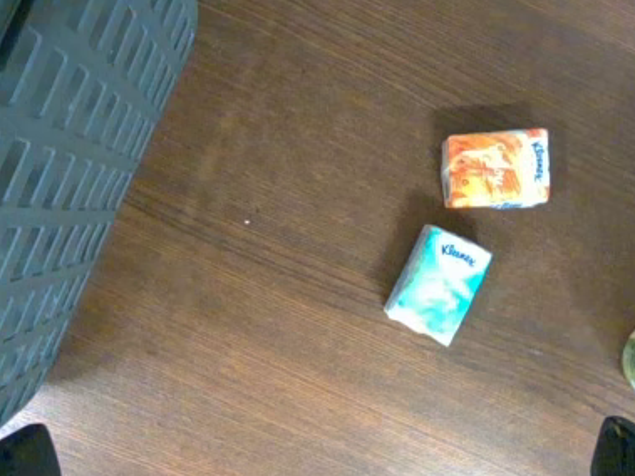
**How long would a straight line from the teal pack at pixel (441, 277) to the orange pack at pixel (498, 173) be?
A) 2 inches B) 3 inches C) 1 inch D) 6 inches**
B)

**Does the orange pack at pixel (498, 173) have a width larger than 5 inches?
A) Yes B) No**
B)

**Could you tell me the width of the teal pack at pixel (441, 277)?
A) 4 inches B) 1 inch C) 2 inches**
C)

**what length is the teal pack at pixel (441, 277)
A) 2 inches B) 3 inches**
B)

